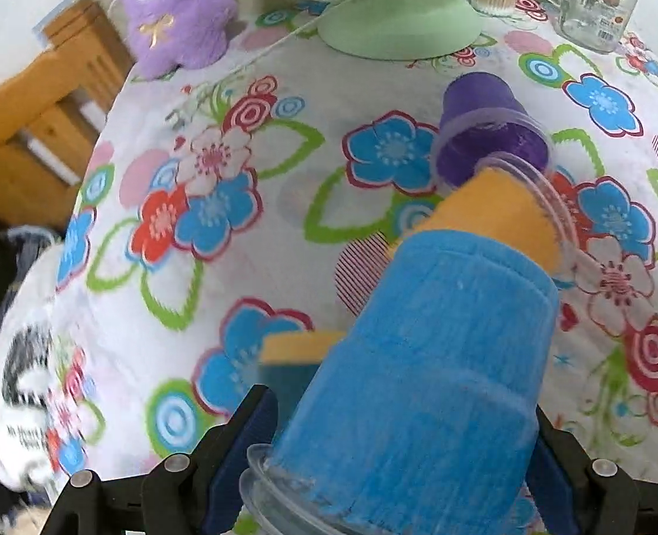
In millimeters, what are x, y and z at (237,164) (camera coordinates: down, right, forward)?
(-84, -77, 283)

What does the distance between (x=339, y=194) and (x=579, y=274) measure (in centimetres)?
17.5

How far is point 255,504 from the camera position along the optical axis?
0.070m

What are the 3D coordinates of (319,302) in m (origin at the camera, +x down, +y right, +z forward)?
(0.022, -0.006, 0.224)

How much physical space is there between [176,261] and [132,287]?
0.046m

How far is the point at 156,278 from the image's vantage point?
256 mm

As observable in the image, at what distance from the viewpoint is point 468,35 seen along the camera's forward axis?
0.301 metres

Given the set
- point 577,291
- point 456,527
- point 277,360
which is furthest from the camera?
point 577,291

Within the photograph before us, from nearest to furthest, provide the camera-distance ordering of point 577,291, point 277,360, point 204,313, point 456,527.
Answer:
1. point 456,527
2. point 277,360
3. point 577,291
4. point 204,313

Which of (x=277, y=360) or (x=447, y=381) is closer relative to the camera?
(x=447, y=381)

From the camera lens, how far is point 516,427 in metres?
0.066

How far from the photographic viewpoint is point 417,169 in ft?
0.818

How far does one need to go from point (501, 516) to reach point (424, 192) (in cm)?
21.3

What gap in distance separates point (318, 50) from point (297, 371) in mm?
324

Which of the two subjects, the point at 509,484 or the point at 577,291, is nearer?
the point at 509,484

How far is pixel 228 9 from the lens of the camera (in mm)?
318

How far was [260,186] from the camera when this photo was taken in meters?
0.269

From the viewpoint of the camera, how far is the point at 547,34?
301 millimetres

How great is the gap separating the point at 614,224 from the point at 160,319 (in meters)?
0.342

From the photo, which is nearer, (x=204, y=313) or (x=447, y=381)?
(x=447, y=381)

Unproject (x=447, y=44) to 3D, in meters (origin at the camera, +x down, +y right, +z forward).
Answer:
(-0.226, 0.107, 0.296)

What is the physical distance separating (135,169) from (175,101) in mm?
91

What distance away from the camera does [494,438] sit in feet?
0.208
